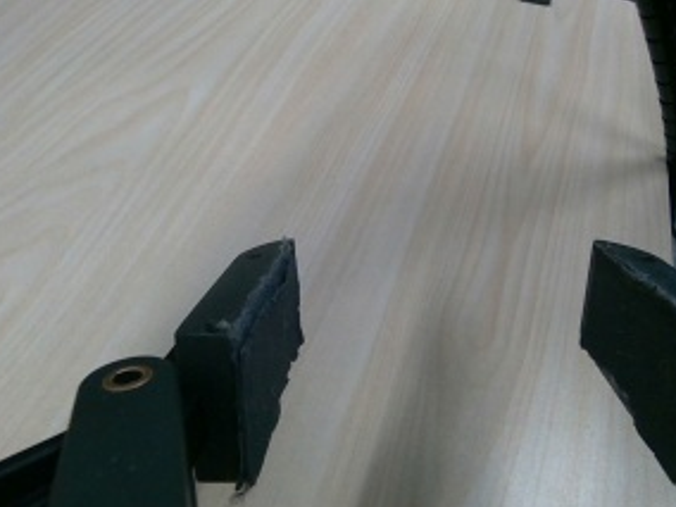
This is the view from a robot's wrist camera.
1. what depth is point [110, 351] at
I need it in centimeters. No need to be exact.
18 cm
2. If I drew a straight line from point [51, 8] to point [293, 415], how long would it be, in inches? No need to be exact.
11 in
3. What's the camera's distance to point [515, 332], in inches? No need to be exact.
7 in
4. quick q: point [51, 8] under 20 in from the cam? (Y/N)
Y
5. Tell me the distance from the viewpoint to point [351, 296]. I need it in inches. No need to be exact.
7 in
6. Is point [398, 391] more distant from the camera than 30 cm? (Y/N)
N
